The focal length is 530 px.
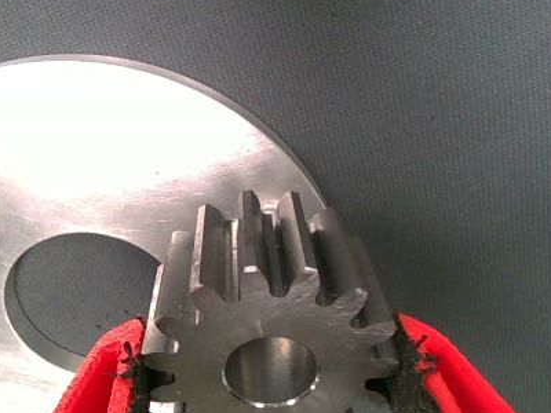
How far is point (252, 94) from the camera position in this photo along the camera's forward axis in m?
0.125

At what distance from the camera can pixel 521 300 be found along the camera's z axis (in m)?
0.158

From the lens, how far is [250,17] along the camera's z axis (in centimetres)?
11.7

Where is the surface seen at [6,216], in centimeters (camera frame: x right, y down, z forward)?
(-6.8, 0.3, 12.7)

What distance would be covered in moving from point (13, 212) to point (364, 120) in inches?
3.52

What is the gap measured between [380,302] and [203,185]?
57mm

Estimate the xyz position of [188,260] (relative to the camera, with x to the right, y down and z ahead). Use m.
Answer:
(-0.015, 0.009, 0.091)

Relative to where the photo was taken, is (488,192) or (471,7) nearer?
(471,7)

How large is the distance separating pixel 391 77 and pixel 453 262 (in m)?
0.056

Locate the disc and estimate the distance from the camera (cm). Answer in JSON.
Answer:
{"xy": [91, 170], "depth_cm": 12.3}

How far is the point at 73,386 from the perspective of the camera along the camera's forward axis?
2.93 inches

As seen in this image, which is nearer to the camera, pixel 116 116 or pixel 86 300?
pixel 116 116

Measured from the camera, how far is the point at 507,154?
0.137 meters

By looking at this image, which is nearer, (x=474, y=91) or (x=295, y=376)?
(x=295, y=376)

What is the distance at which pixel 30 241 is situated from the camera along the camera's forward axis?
13.1cm

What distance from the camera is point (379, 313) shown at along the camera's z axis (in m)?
0.084

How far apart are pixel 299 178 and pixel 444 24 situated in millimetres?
47

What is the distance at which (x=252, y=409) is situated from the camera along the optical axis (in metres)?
0.090
